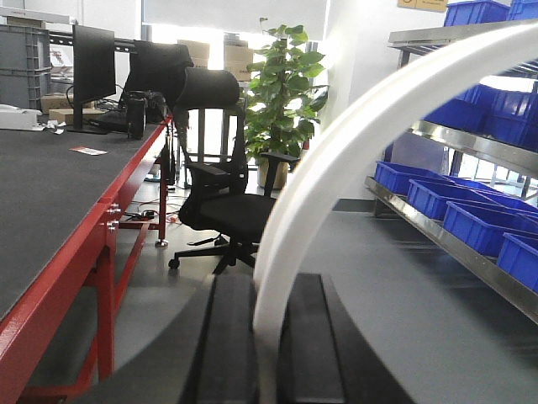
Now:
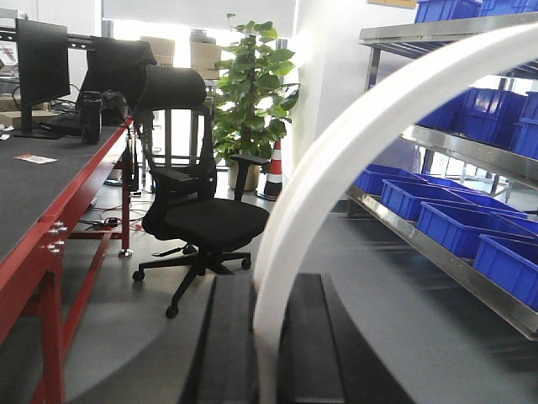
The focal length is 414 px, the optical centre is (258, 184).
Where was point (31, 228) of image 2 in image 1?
[93, 207]
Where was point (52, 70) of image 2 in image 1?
[101, 71]
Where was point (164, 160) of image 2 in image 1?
[197, 158]
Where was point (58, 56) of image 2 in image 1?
[106, 59]
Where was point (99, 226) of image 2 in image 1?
[137, 218]
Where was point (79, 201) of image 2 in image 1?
[127, 190]
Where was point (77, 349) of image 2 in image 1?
[119, 327]
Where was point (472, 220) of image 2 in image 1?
[498, 220]
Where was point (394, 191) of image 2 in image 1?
[421, 191]
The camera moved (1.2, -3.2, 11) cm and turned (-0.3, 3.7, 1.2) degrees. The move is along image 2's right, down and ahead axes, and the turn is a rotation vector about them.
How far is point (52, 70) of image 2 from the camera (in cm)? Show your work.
Match in image 1: (101, 71)
Lens distortion: small
With the camera's turn undone = (101, 71) rotated by (0.3, -3.7, -1.2) degrees = (67, 69)
Parallax in x = 67 − 52 = 15 px
Pixels from centre = 67 − 258 = -191 px
Depth = (focal length × move right − pixels from centre × move ahead) ÷ parallax = (414 × 1.2 − (-191) × 11) ÷ 15 = (496.8 − (-2101)) ÷ 15 = 2597.8 ÷ 15 = 173.2 cm
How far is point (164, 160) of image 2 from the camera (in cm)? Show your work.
Match in image 1: (197, 158)
Lens distortion: small
With the camera's turn undone = (197, 158) rotated by (0.3, -3.7, -1.2) degrees = (169, 157)
Parallax in x = 169 − 164 = 5 px, too small to triangulate
Estimated depth ≈ 269.2 cm
